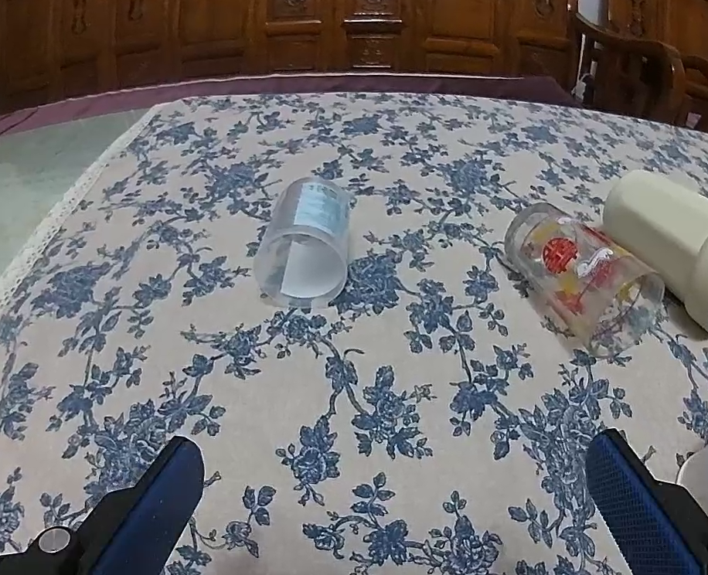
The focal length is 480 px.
Input: Which of these is closer to the viewer: the surface at (135, 250) or the surface at (589, 351)?
A: the surface at (589, 351)
B: the surface at (135, 250)
Output: A
Input: Taking the surface at (407, 363) as the reference, how far behind it is the surface at (454, 36) in depth?
A: 189 cm
B: 92 cm
Output: B
Input: Between the surface at (200, 15) and the surface at (478, 341), which is at greater depth?
A: the surface at (478, 341)
B: the surface at (200, 15)
Output: B
